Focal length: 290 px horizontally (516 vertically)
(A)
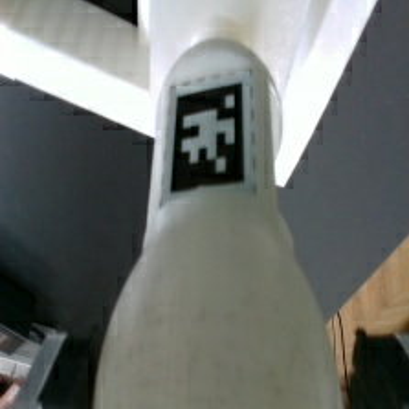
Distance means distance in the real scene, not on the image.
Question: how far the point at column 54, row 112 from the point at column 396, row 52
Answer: 23.7 cm

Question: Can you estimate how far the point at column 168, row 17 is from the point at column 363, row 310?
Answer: 190.0 cm

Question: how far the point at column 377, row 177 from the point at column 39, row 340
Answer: 40.3 cm

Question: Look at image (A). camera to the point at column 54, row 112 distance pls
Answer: 22.0 cm

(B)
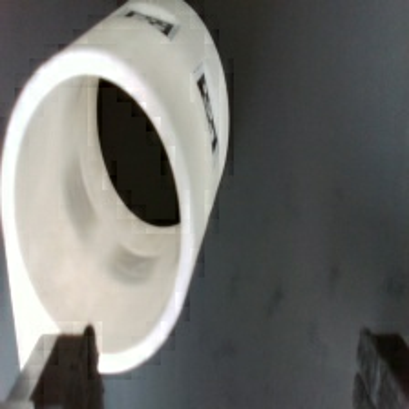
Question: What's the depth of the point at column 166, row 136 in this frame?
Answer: 8.8 cm

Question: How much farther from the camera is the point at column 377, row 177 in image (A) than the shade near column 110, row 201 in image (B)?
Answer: 4.8 cm

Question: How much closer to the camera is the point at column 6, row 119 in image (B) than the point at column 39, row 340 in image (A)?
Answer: 19.5 cm

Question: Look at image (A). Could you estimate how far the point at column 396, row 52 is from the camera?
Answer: 17.8 cm

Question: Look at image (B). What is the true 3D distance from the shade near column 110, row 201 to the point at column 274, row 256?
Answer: 11.2 cm

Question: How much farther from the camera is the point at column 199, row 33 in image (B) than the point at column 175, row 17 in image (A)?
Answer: 4.6 cm

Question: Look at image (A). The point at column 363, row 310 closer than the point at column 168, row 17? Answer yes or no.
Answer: no

